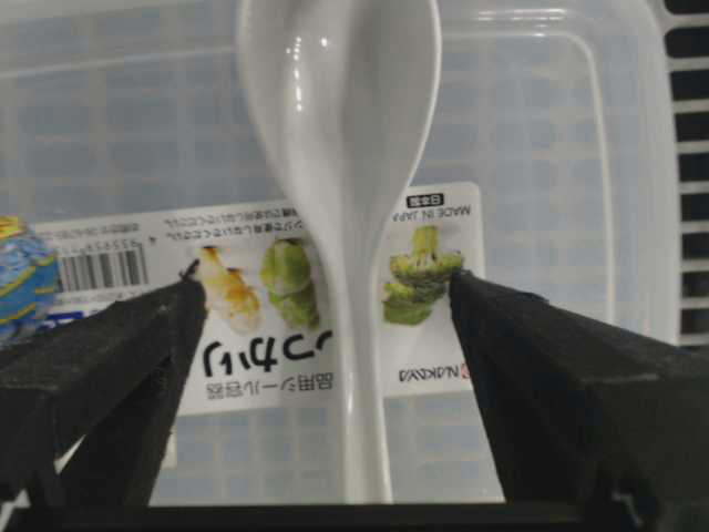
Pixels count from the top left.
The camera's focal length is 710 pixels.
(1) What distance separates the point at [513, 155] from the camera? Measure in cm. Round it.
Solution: 17
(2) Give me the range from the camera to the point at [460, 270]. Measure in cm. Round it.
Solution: 17
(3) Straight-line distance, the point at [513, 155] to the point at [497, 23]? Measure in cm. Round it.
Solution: 3
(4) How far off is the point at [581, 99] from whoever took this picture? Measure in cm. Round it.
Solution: 17
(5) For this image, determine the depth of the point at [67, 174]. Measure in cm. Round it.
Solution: 17
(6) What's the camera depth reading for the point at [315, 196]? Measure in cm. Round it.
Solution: 16
